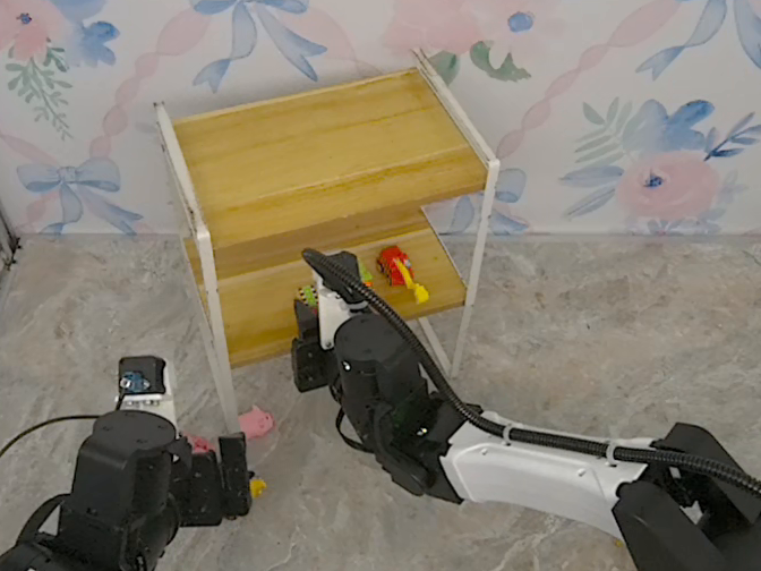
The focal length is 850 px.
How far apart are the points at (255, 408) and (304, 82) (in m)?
0.414
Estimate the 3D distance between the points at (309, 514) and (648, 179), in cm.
67.0
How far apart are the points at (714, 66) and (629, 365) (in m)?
0.388
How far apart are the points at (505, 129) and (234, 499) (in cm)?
65.3
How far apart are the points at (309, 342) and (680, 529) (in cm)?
38.9
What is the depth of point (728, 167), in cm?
117.3
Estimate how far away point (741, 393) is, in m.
1.074
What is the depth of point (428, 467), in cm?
71.5
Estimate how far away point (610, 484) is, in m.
0.571
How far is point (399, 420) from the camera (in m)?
0.734
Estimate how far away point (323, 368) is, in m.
0.824
